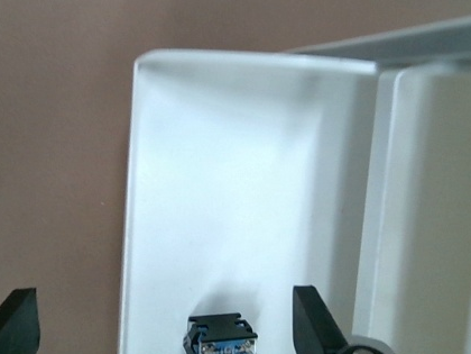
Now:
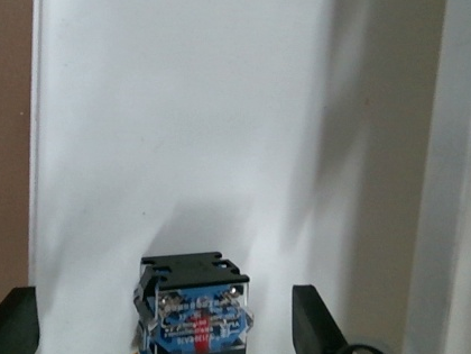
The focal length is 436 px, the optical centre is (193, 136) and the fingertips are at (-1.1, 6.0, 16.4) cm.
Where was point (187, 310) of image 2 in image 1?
out of view
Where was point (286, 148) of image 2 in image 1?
[283, 247]
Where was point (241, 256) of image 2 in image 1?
[253, 319]
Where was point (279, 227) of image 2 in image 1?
[278, 299]
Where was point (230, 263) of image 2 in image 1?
[246, 323]
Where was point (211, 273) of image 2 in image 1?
[233, 331]
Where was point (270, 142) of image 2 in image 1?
[273, 243]
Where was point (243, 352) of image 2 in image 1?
out of view
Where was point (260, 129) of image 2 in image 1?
[266, 235]
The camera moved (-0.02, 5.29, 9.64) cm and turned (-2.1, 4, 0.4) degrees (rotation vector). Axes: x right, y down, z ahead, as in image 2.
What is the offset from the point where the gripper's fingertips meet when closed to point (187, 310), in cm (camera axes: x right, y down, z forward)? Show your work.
Same point in image 1: out of view, so can't triangulate
Estimated depth ≈ 14.4 cm
Right of the camera = (x - centre x) * depth / focal length = (187 - 193) * 14.4 / 436 = -0.2 cm
Down from the camera = (y - centre y) * depth / focal length = (310 - 136) * 14.4 / 436 = 5.7 cm
Offset = (right, down, depth) - fingertips = (-0.2, 5.7, 14.4) - (-1.1, 6.0, 16.4) = (0.9, -0.3, -2.0) cm
If I closed now, would that point be between the fingertips? yes
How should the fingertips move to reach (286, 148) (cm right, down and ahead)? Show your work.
Same point in image 1: (283, 247)
Lens distortion: small
Corrected for the turn = (283, 247) rotated by (2.1, -4, -0.4) degrees = (252, 228)
Parallax in y = 228 - 148 = 80 px
Pixels from centre = 228 - 136 = 92 px
Depth = (focal length * move down - pixels from centre * move ahead) / parallax = (436 * 5.29 - 92 * 9.64) / 80 = (2306.44 - 886.88) / 80 = 1419.56 / 80 = 17.7 cm
Right of the camera = (x - centre x) * depth / focal length = (286 - 193) * 17.7 / 436 = 3.8 cm
Down from the camera = (y - centre y) * depth / focal length = (148 - 136) * 17.7 / 436 = 0.5 cm
Offset = (right, down, depth) - fingertips = (3.8, 0.5, 17.7) - (-1.1, 6.0, 16.4) = (4.9, -5.5, 1.3) cm
If I closed now, would that point be between the fingertips? no
